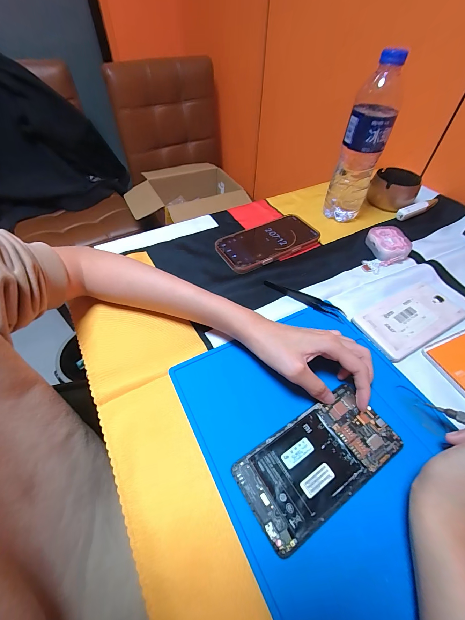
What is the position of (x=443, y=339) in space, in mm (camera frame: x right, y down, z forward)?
(256, 35, 332)

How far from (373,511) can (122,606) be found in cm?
26.6

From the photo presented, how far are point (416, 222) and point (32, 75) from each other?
4.252 ft

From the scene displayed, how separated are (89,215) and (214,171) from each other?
1.738 ft

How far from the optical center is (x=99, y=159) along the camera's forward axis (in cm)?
110.8

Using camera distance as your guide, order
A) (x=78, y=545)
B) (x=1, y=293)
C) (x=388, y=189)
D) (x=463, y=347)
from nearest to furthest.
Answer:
(x=1, y=293) < (x=78, y=545) < (x=463, y=347) < (x=388, y=189)

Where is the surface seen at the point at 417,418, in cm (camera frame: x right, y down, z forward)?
(18.7, 11.0, 27.6)

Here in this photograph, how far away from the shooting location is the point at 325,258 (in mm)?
433

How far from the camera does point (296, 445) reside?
25.3 cm

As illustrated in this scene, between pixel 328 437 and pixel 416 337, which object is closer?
pixel 328 437

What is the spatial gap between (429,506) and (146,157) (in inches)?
49.58

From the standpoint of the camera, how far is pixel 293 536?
0.692 feet

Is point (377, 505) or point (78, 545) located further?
point (78, 545)

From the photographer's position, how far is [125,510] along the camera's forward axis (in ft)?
0.748

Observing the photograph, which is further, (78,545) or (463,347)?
(463,347)

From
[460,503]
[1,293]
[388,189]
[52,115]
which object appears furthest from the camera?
[52,115]

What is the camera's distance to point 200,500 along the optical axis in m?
0.232

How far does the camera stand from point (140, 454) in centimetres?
25.4

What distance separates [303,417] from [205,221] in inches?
14.51

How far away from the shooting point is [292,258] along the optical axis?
1.431ft

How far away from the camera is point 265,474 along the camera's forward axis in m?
0.238

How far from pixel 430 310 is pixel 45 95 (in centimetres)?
135.4

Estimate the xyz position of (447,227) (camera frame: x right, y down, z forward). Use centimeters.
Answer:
(38.8, -14.9, 49.2)
